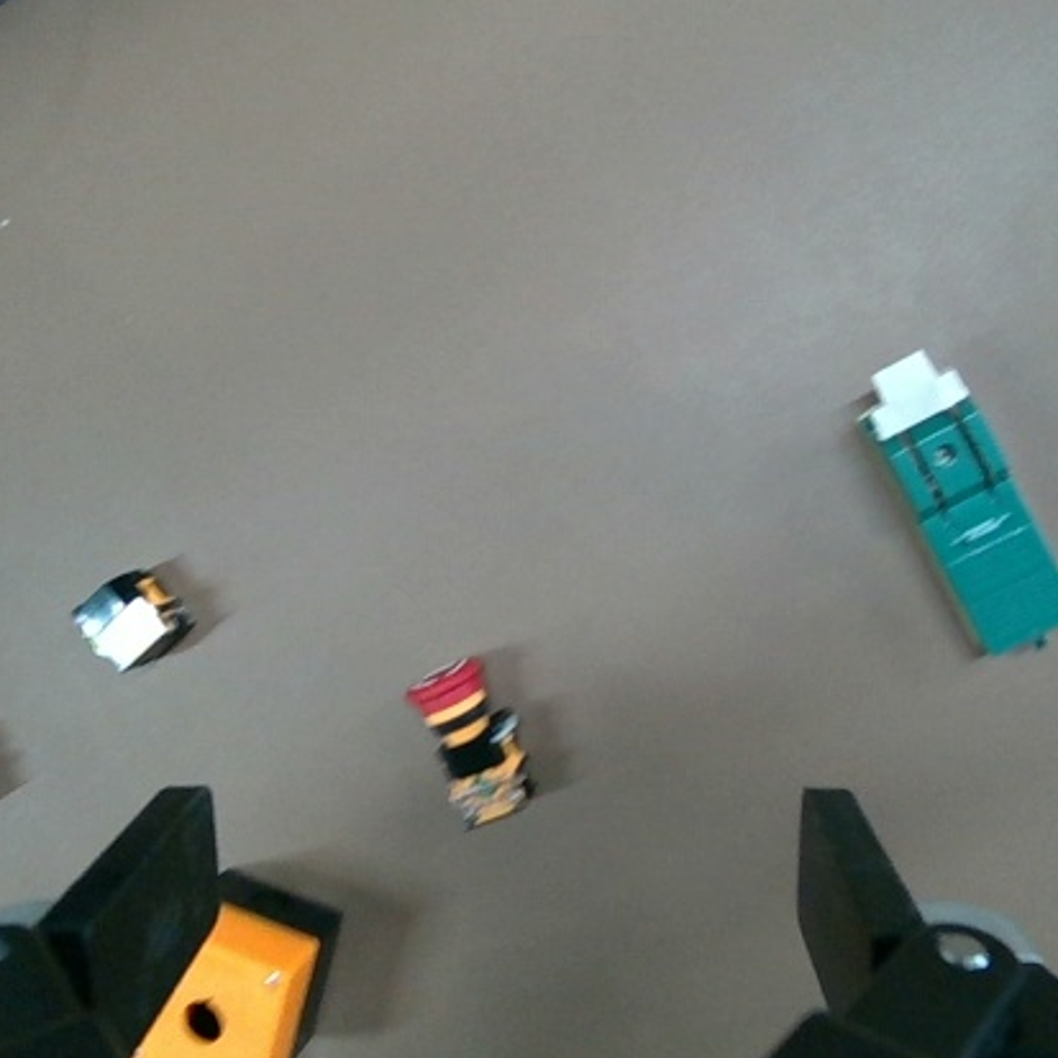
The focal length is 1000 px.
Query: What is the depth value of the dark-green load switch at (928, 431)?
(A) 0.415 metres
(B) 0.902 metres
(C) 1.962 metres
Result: A
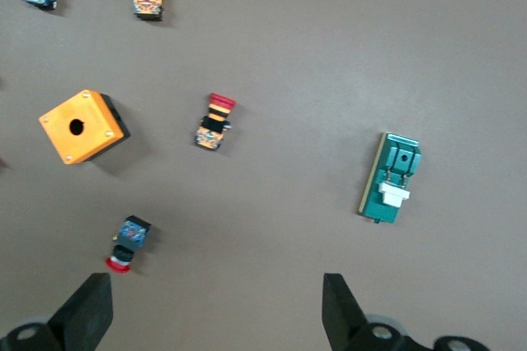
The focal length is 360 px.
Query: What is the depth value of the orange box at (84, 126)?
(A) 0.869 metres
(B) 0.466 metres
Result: B
